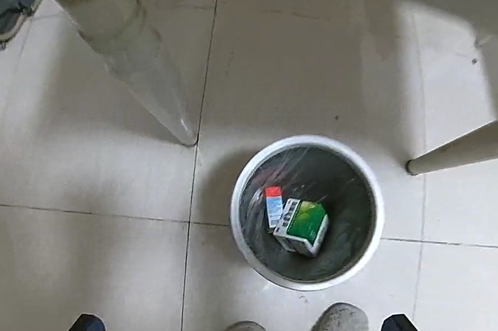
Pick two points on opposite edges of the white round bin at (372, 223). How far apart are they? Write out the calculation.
Actual size ≈ 23.5 cm
Edges: (239, 248), (373, 178)
Apparent size = √((373 − 239)² + (248 − 178)²) = 151 px
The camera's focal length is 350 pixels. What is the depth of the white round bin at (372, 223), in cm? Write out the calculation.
Distance = focal length × actual size / apparent size = 350 × 23.5 / 151 = 54.5 cm
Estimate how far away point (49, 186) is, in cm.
74.8
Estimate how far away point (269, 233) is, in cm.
70.3
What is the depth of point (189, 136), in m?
0.696
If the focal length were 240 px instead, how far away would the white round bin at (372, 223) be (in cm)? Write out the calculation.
Distance = focal length × actual size / apparent size = 240 × 23.5 / 151 = 37.4 cm
